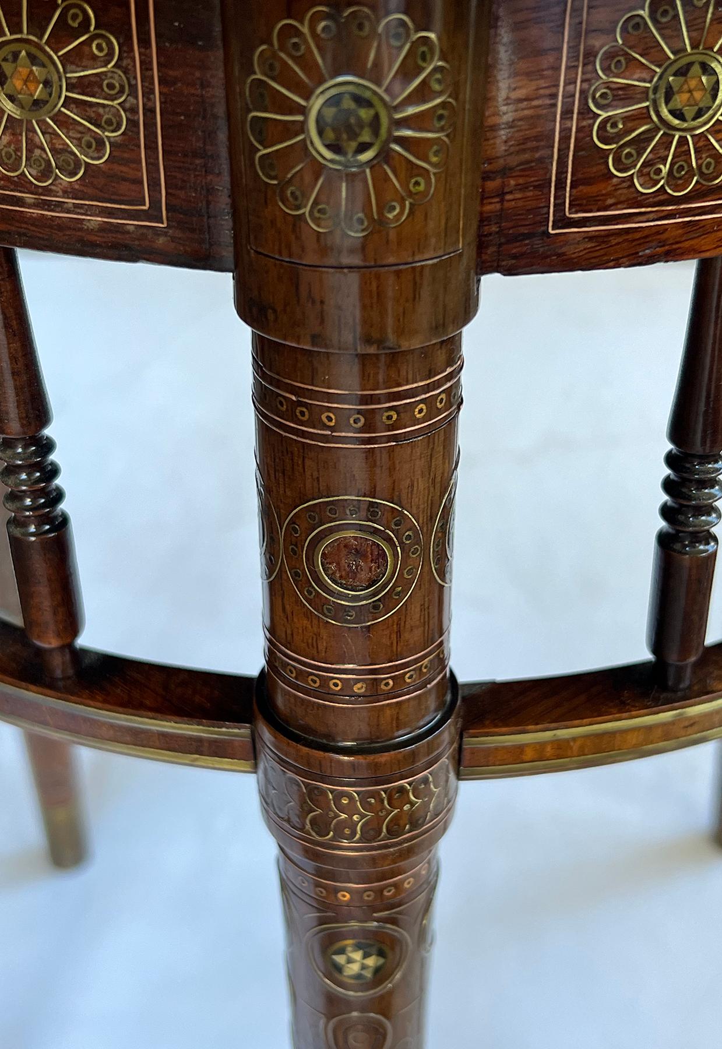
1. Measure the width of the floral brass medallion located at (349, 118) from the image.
About 4.8 centimetres across.
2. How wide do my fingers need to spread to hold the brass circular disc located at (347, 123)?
About 2.0 centimetres.
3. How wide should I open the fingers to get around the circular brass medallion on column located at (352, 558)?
The circular brass medallion on column located at (352, 558): about 3.4 centimetres.
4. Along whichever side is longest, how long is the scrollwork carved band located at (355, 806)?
Somewhere around 5.0 centimetres.
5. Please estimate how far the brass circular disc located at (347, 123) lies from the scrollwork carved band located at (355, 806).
~18.2 centimetres
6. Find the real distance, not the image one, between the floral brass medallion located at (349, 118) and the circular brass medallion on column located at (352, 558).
Straight line: 11.1 centimetres.
